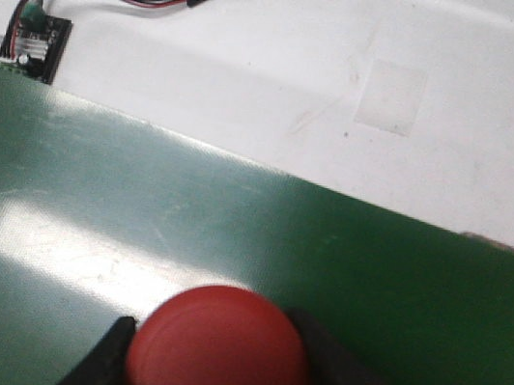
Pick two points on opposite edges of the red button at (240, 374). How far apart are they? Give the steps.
True size ≈ 3.4 cm
Edge pixels: (127, 374), (307, 374)
Size in the image = 307 − 127 = 180 px
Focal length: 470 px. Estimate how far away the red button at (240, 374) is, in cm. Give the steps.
Depth = focal length × true size ÷ size in the image = 470 × 3.4 ÷ 180 = 8.9 cm
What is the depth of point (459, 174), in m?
0.248
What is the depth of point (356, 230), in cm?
17.3
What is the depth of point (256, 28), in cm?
27.8
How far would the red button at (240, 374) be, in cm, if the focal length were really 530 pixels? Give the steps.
Depth = focal length × true size ÷ size in the image = 530 × 3.4 ÷ 180 = 10.0 cm
